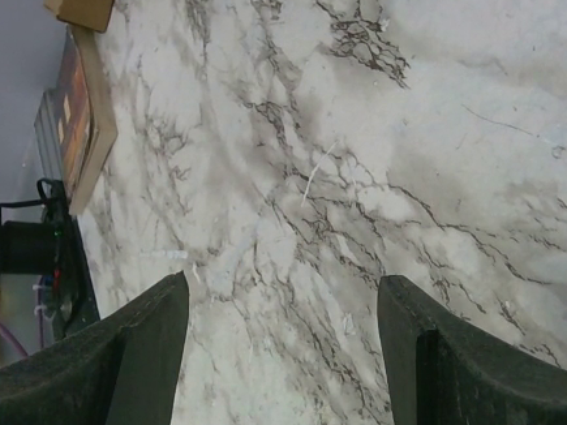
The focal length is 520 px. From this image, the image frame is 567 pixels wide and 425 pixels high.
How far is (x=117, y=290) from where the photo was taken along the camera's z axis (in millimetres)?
490

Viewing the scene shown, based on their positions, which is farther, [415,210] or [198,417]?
[198,417]

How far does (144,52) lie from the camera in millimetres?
495

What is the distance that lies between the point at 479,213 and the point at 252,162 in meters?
0.166

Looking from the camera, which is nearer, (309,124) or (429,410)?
(429,410)

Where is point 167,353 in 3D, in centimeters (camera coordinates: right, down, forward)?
(-2.8, 3.4, 12.5)

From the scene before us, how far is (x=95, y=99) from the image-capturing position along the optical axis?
1.801 ft

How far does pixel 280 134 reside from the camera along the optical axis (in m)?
0.309

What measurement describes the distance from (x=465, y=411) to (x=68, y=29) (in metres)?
0.666

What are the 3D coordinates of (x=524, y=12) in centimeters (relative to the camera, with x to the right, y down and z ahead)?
(9.3, -7.7, 19.3)

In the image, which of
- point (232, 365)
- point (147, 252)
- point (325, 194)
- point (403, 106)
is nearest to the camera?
point (403, 106)

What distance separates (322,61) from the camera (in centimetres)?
28.5

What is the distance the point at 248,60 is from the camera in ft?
1.136

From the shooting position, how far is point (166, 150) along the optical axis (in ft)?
1.424

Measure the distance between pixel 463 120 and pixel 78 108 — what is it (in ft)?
1.584

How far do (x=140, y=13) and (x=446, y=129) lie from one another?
40.0 centimetres

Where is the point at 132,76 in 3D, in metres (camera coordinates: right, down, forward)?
(-0.149, -0.135, 0.515)

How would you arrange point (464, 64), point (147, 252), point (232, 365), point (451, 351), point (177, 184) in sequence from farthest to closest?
point (147, 252) → point (177, 184) → point (232, 365) → point (464, 64) → point (451, 351)

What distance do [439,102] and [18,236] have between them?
1.727 ft

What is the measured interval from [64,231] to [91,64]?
19.6cm

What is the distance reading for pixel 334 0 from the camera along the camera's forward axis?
28.2 centimetres

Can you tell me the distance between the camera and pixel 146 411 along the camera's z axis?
108mm

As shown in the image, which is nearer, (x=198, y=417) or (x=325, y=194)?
(x=325, y=194)
